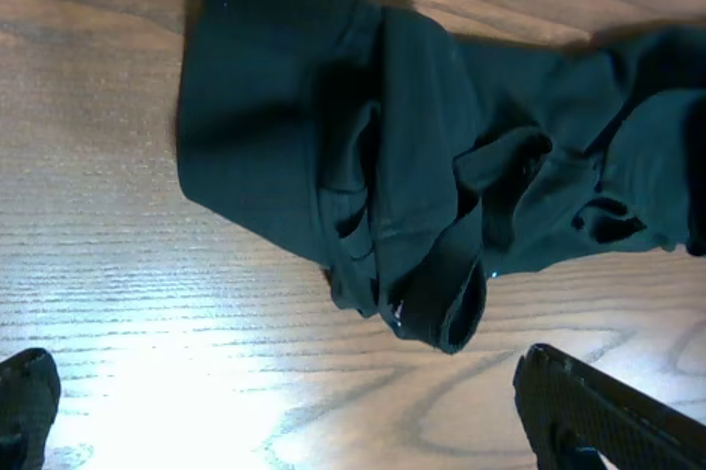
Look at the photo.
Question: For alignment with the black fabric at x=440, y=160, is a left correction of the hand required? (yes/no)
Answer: No

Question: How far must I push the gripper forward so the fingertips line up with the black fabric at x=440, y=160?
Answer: 13cm ahead.

